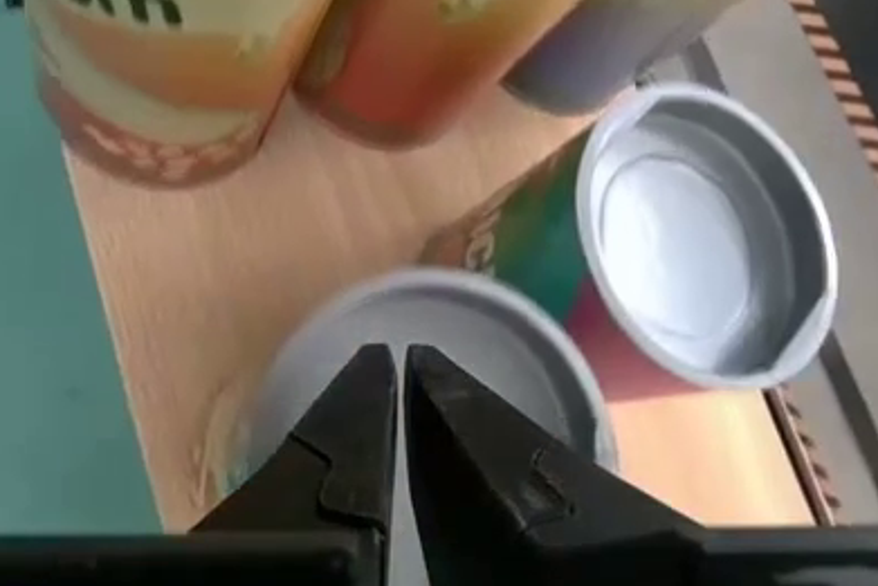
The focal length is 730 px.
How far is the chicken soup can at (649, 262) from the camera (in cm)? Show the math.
Actual size ~ 5.9 cm
Edge pixels: (563, 146), (742, 388)
Size in the image = sqrt((742 - 563)**2 + (388 - 146)**2) = 301 px
Distance = focal length * actual size / size in the image = 730 * 5.9 / 301 = 14.3 cm
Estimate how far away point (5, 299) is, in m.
0.314
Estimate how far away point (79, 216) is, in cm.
19.2
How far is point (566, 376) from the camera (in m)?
0.125
